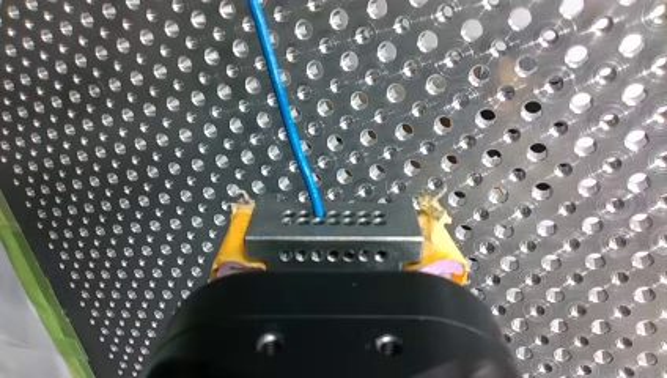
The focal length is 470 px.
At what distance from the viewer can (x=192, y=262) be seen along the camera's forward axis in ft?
1.150

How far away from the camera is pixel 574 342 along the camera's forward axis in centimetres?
25.6

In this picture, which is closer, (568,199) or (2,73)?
(568,199)

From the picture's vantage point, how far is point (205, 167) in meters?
0.307

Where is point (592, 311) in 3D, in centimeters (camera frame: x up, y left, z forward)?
(-5.6, -13.2, 24.5)

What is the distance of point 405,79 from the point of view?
0.757ft

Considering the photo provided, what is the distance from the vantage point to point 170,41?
0.903 feet

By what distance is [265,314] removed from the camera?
0.080 meters

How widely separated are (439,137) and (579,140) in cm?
6.2

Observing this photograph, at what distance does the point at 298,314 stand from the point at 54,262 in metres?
0.422

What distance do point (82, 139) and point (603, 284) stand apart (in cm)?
34.3

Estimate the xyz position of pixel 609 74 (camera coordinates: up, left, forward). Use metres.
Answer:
(0.053, -0.115, 0.199)

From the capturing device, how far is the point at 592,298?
0.242 m

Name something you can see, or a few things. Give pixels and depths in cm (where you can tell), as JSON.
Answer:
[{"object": "grey connector", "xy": [331, 237], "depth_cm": 11.0}, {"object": "blue cable", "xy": [283, 111]}]

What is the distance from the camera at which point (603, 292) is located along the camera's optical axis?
0.786ft

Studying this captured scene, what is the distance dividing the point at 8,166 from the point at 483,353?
1.413 feet

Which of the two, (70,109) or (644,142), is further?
(70,109)

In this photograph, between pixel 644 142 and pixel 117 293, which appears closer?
pixel 644 142
